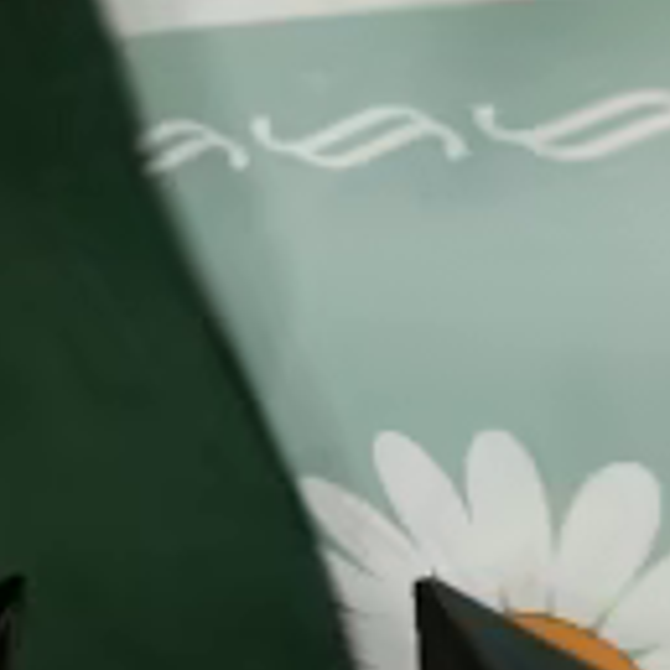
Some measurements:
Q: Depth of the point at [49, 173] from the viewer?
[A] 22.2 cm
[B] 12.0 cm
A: A
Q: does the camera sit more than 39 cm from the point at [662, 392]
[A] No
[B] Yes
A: A
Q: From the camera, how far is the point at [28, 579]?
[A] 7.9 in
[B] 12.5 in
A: B
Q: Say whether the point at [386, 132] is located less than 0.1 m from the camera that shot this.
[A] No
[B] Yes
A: A
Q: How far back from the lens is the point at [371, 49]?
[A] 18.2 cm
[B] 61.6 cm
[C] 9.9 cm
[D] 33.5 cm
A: A
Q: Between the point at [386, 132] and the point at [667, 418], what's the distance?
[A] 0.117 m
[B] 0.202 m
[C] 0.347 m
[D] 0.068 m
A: D
